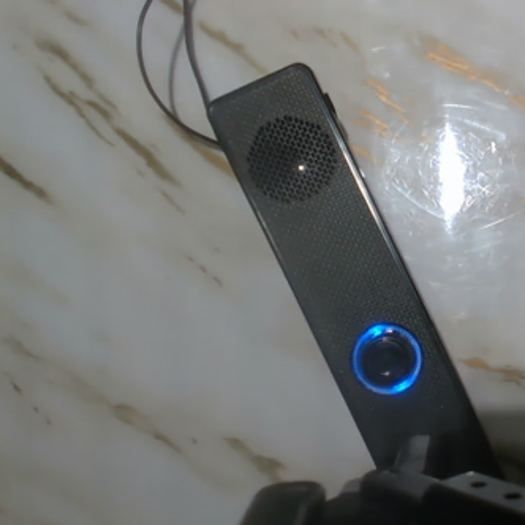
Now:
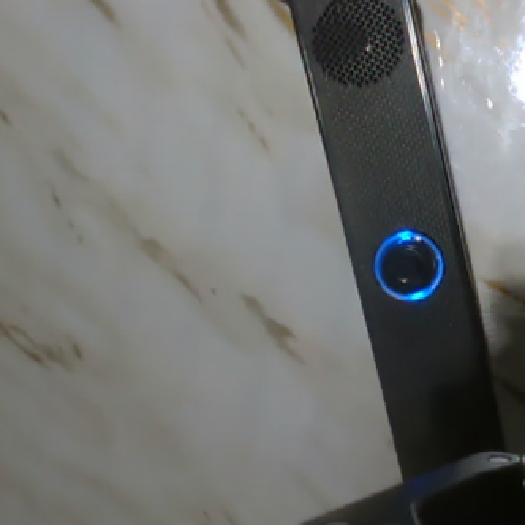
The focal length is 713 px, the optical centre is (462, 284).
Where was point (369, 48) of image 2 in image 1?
[303, 164]
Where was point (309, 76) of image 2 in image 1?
[252, 203]
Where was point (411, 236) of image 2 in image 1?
[383, 329]
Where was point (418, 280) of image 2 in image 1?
[400, 370]
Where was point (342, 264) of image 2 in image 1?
[319, 381]
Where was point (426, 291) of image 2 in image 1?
[410, 379]
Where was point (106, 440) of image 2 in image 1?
out of view
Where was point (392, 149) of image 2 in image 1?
[346, 251]
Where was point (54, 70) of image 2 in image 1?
out of view
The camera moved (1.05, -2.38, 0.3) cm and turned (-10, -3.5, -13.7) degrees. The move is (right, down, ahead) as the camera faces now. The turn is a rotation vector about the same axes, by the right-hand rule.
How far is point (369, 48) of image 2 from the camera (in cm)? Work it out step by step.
Same point in image 1: (303, 164)
Lens distortion: small
Without the rotation = (303, 164) rotated by (10, 3.5, 13.7) degrees = (390, 3)
Parallax in y = 3 - 48 = -45 px
Pixels from centre = 3 - 284 = -281 px
Depth = (focal length * move down - pixels from centre * move ahead) / parallax = (713 * (-2.38) - (-281) * 0.3) / (-45) = (-1696.94 - (-84.3)) / (-45) = -1612.64 / (-45) = 35.8 cm
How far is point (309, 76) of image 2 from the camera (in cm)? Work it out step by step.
Same point in image 1: (252, 203)
Lens distortion: small
Without the rotation = (252, 203) rotated by (10, 3.5, 13.7) degrees = (331, 32)
Parallax in y = 32 - 76 = -44 px
Pixels from centre = 32 - 284 = -252 px
Depth = (focal length * move down - pixels from centre * move ahead) / parallax = (713 * (-2.38) - (-252) * 0.3) / (-44) = (-1696.94 - (-75.6)) / (-44) = -1621.34 / (-44) = 36.8 cm
